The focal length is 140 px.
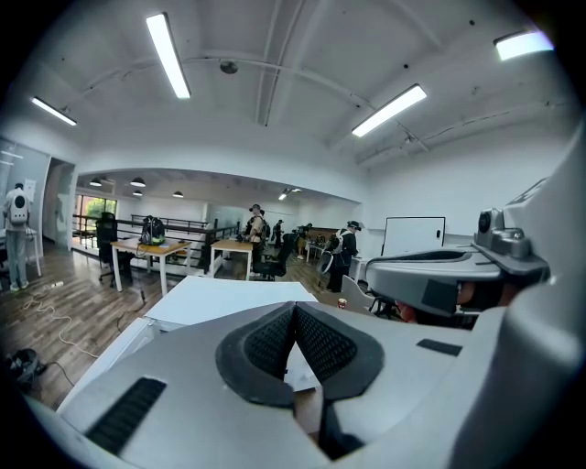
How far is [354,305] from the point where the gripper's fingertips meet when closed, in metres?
0.950

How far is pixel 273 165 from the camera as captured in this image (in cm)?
261.9

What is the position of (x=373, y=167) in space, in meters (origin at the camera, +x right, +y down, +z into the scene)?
(2.054, -1.715, 3.080)

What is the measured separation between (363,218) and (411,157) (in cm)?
176.8

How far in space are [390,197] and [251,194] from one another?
4178mm

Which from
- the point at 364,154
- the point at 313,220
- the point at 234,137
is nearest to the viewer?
the point at 234,137

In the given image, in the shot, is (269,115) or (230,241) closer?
(269,115)

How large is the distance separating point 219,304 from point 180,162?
3.111 metres

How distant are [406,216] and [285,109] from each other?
10.019 ft

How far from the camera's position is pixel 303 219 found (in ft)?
16.707

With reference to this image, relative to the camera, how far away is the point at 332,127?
2364mm

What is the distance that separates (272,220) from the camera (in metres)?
4.961

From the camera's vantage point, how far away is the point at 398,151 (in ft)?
6.998

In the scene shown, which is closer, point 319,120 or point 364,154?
point 319,120

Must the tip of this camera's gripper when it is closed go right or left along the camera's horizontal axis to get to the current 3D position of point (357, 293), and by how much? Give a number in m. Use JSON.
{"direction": "right", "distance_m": 0.657}

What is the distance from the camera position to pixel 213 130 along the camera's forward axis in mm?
2193

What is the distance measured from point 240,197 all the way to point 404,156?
481.4 cm

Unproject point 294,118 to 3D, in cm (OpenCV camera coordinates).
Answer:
(2.0, -227.6, 227.1)

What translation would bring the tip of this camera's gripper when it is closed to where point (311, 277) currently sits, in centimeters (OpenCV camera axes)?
(45.6, 104.7, 327.2)

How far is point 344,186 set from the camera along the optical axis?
121.87 inches

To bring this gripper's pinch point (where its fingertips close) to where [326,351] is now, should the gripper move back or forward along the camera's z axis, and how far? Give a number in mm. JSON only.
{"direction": "back", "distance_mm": 46}

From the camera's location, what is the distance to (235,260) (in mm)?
3465

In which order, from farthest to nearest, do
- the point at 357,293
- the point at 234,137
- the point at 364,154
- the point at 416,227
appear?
the point at 364,154 → the point at 234,137 → the point at 416,227 → the point at 357,293

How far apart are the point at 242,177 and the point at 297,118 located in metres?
1.606

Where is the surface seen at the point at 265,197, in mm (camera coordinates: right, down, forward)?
(-977, -1294, 4796)

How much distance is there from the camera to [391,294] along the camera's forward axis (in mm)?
86

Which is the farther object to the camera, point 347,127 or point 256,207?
point 256,207
